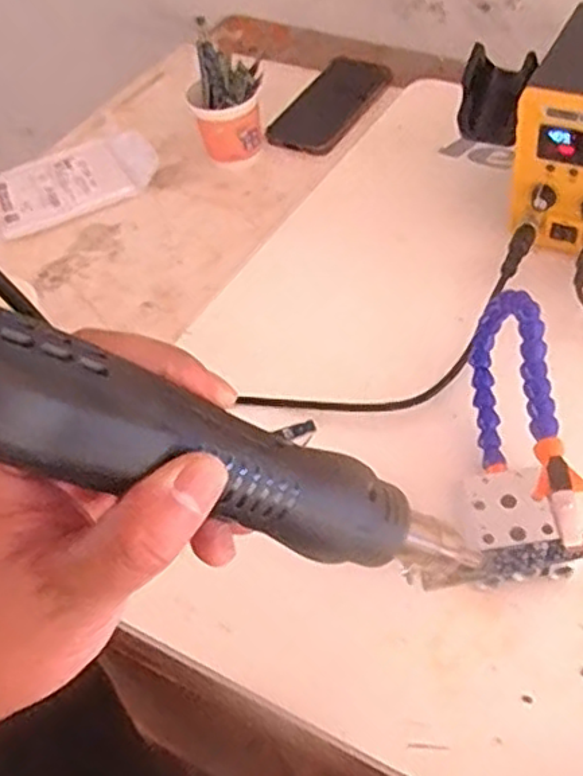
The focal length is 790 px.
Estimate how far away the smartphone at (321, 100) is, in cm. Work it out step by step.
Edges: (371, 62), (288, 149)
True size parallel to the image plane ≈ 12.7 cm
Size in pixels = √((371 - 288)² + (149 - 62)²) = 120 px
Distance = focal length × true size / size in pixels = 790 × 12.7 / 120 = 83.6 cm
